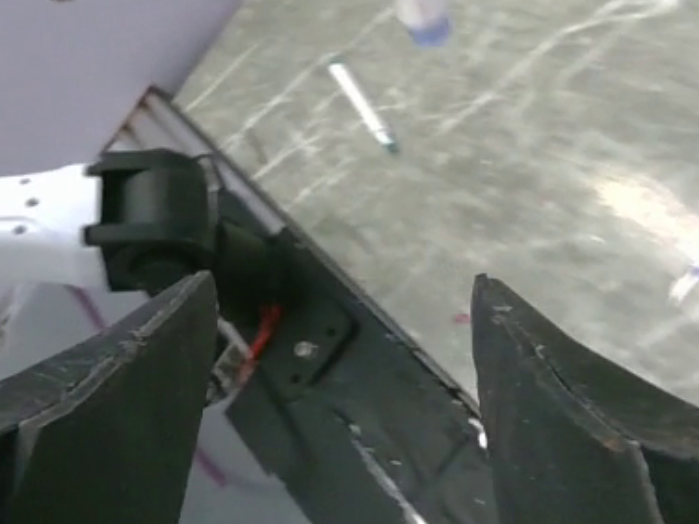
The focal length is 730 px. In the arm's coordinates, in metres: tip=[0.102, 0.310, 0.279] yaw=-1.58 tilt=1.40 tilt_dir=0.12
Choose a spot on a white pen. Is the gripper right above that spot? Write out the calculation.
White pen: pixel (378, 127)
Where the gripper would land: (697, 462)
Offset right in the image ≈ -0.173 m
Offset up in the image ≈ 0.248 m
Image right, in the arm's axes = (cos(yaw), sin(yaw)) = (cos(-1.58), sin(-1.58)) = (-0.009, -1.000)
Image up, in the arm's axes = (-sin(yaw), cos(yaw)) = (1.000, -0.009)
Move = offset right · image right + offset up · image up = -0.173 · (-0.009, -1.000) + 0.248 · (1.000, -0.009) = (0.250, 0.171) m
Goal = tip + move = (0.102, 0.310) + (0.250, 0.171) = (0.352, 0.481) m
Distance to move = √(0.250² + 0.171²) = 0.303 m
Lined up (within 0.02 m)? 0.303 ≥ 0.02, so no
